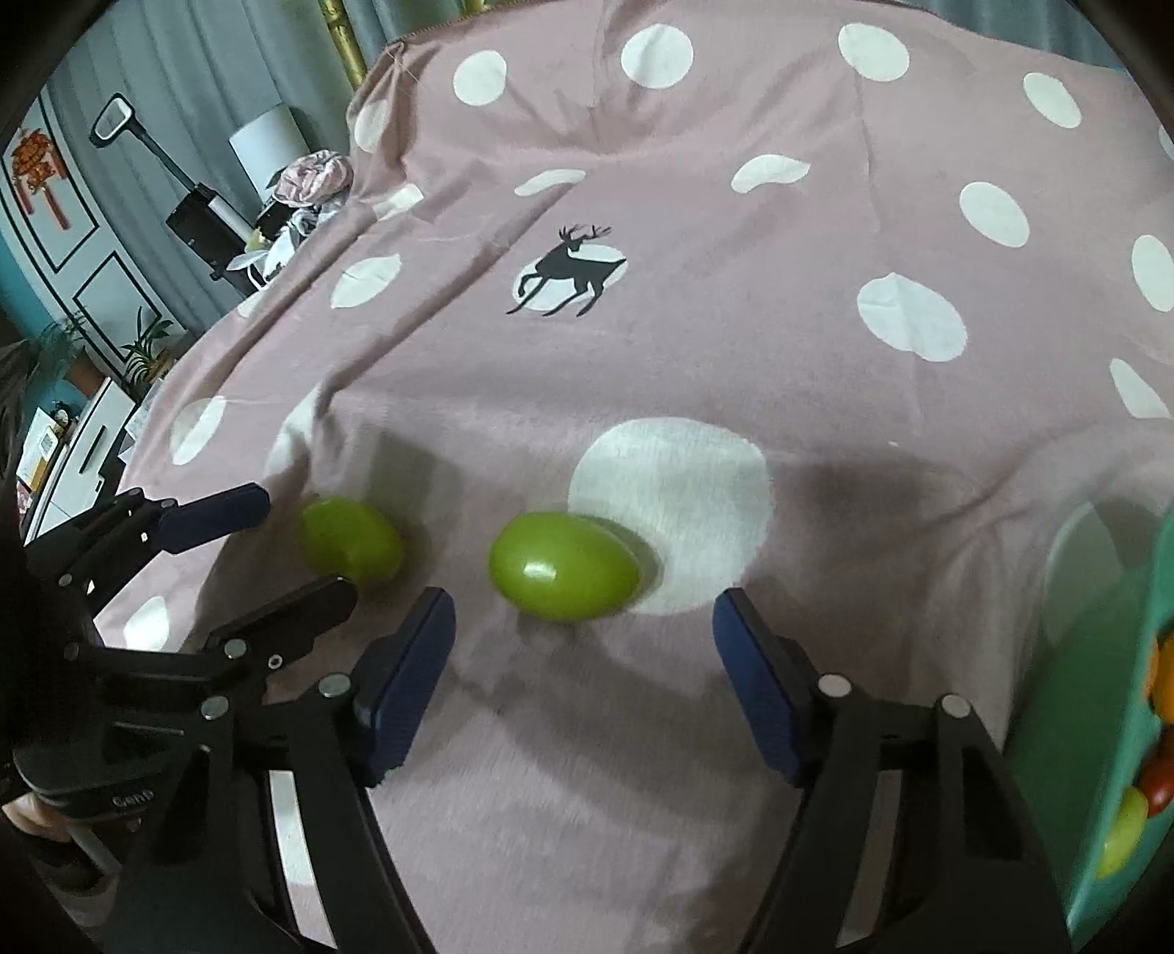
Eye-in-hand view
Query: Set the gripper width for the smooth oval green fruit at pixel (560,568): how wide is it? Roughly is fine.
Result: 32mm
Query: How long is the smooth oval green fruit at pixel (560,568) in reality?
(a) 45mm
(b) 70mm
Result: a
Query: How far into the scene is the smooth oval green fruit at pixel (560,568), counting from the camera?
(a) 125mm
(b) 208mm
Result: a
